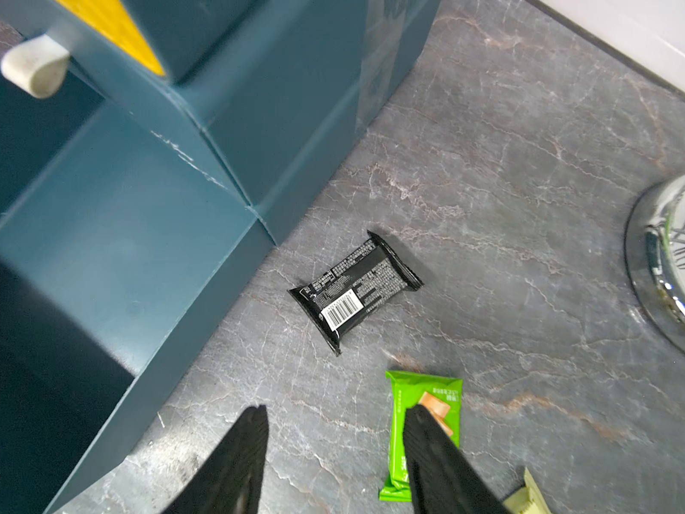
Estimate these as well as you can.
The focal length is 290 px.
Q1. In this picture, how far from the camera is the spot at pixel (388,284)? Reply in plain English.
A1. Approximately 20.0 centimetres.

Q2. If I'm looking through this camera, how far away is the spot at pixel (611,350)? Reply in plain English.
A2. About 21.7 centimetres from the camera.

Q3. Would you say the spot at pixel (588,274) sits under 30 centimetres away from the camera? Write 1 for yes and 0 for no.
A3. 1

Q4. distance from the spot at pixel (620,109) to the spot at pixel (468,31)? Reply in plain English.
A4. It comes to 14.8 centimetres.

Q5. Determine the distance from the spot at pixel (626,336) to the spot at pixel (388,284). Reply in plain English.
A5. Roughly 18.5 centimetres.

Q6. How far is the spot at pixel (468,31) from me, looking through this camera? Reply in plain English.
A6. About 26.9 centimetres.

Q7. Work out how far the spot at pixel (61,186) is from the camera's viewpoint. Reply in plain English.
A7. Its depth is about 21.4 centimetres.

